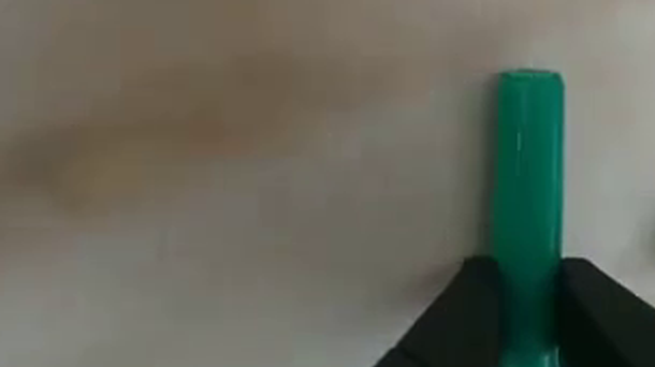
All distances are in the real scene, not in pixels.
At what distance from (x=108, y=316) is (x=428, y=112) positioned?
0.048 m

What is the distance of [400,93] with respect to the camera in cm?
9.4

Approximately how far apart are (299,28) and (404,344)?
0.135 ft

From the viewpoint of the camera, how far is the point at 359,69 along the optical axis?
0.304ft

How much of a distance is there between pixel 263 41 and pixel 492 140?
0.116 feet

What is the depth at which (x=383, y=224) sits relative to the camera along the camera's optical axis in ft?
0.323

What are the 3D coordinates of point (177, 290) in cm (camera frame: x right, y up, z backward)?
(-1.8, -1.4, -9.4)

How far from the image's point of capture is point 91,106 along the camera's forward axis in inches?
3.42

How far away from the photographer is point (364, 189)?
0.318ft

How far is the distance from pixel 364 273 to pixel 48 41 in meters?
0.048

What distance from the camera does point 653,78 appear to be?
0.103 meters

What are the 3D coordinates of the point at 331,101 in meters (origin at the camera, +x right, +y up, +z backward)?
(0.001, 0.011, -0.093)

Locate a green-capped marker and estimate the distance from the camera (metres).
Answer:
(527, 189), 0.098 metres

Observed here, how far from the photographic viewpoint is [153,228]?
0.301 feet

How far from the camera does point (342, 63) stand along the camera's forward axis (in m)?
0.092
